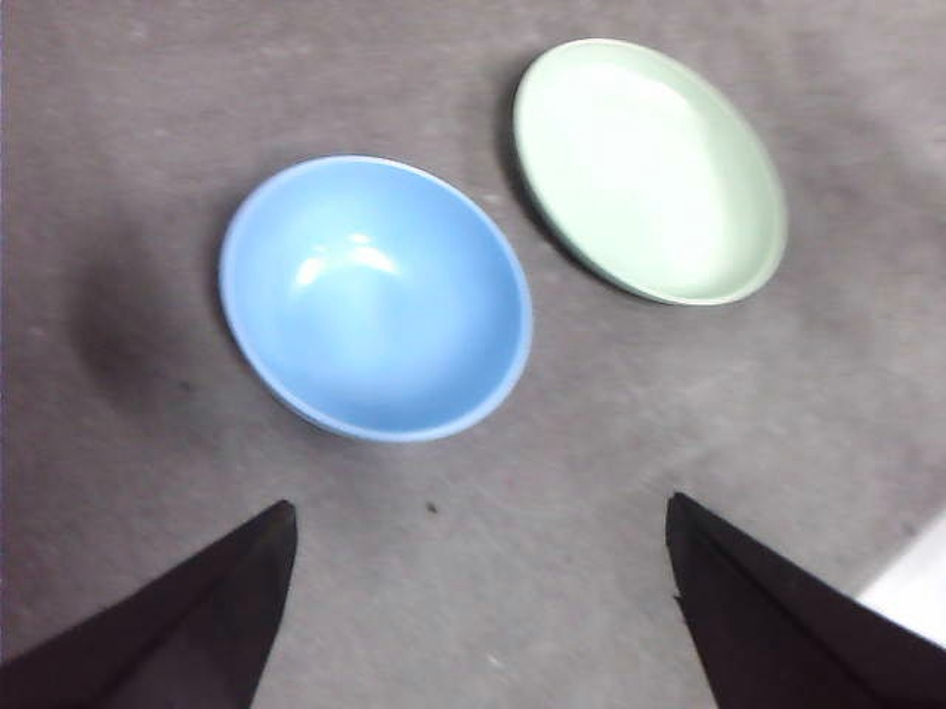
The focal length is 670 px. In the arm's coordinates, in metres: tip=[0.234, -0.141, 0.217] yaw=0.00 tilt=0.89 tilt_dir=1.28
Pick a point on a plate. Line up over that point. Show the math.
Plate: at (651, 169)
Where the gripper would land: (333, 626)
Offset right in the image ~ 0.185 m
Offset up in the image ~ 0.300 m
Image right, in the arm's axes = (cos(yaw), sin(yaw)) = (cos(0.00), sin(0.00)) = (1.000, 0.000)
Image up, in the arm's axes = (-sin(yaw), cos(yaw)) = (0.000, 1.000)
Move = offset right * image right + offset up * image up = 0.185 * (1.000, 0.000) + 0.300 * (0.000, 1.000) = (0.185, 0.300) m
New position = tip + move = (0.234, -0.141) + (0.185, 0.300) = (0.419, 0.159) m
Distance to move = sqrt(0.185**2 + 0.300**2) = 0.352 m
Lined up to begin with (within 0.02 m)? 0.352 >= 0.02, so no
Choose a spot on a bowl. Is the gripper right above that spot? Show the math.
Bowl: at (377, 296)
Where the gripper would land: (333, 626)
Offset right in the image ~ 0.003 m
Offset up in the image ~ 0.154 m
Image right, in the arm's axes = (cos(yaw), sin(yaw)) = (cos(0.00), sin(0.00)) = (1.000, 0.000)
Image up, in the arm's axes = (-sin(yaw), cos(yaw)) = (0.000, 1.000)
Move = offset right * image right + offset up * image up = 0.003 * (1.000, 0.000) + 0.154 * (0.000, 1.000) = (0.003, 0.154) m
New position = tip + move = (0.234, -0.141) + (0.003, 0.154) = (0.237, 0.013) m
Distance to move = sqrt(0.003**2 + 0.154**2) = 0.154 m
Lined up (within 0.02 m)? 0.154 >= 0.02, so no
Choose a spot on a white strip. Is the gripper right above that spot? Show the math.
White strip: at (909, 584)
Where the gripper would land: (333, 626)
Offset right in the image ~ 0.355 m
Offset up in the image ~ 0.036 m
Image right, in the arm's axes = (cos(yaw), sin(yaw)) = (cos(0.00), sin(0.00)) = (1.000, 0.000)
Image up, in the arm's axes = (-sin(yaw), cos(yaw)) = (0.000, 1.000)
Move = offset right * image right + offset up * image up = 0.355 * (1.000, 0.000) + 0.036 * (0.000, 1.000) = (0.355, 0.036) m
New position = tip + move = (0.234, -0.141) + (0.355, 0.036) = (0.589, -0.105) m
Distance to move = sqrt(0.355**2 + 0.036**2) = 0.357 m
Lined up (within 0.02 m)? 0.357 >= 0.02, so no
